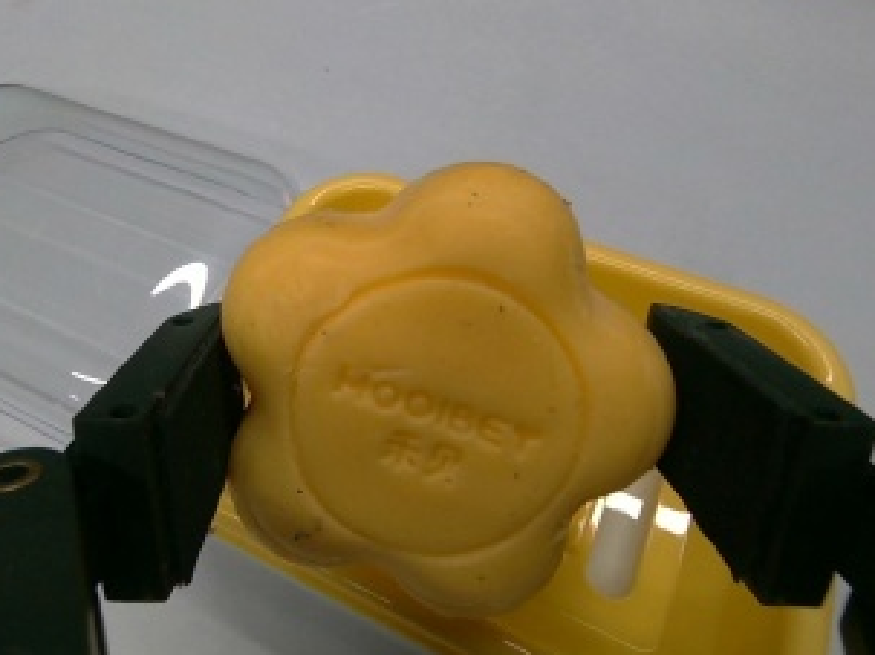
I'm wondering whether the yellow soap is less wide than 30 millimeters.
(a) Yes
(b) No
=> b
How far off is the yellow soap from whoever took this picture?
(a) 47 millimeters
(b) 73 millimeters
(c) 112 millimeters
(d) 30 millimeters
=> b
